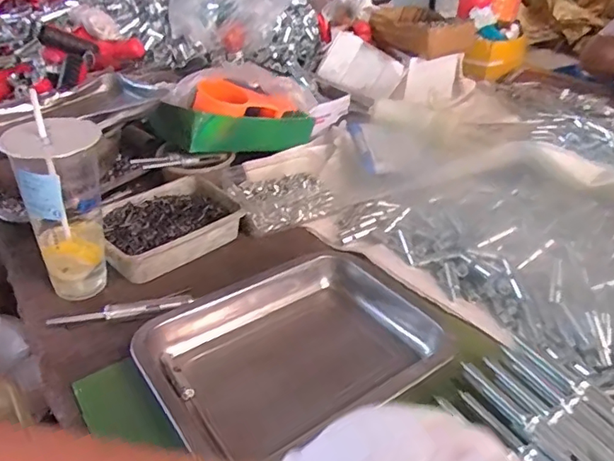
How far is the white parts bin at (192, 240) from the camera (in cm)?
64.5
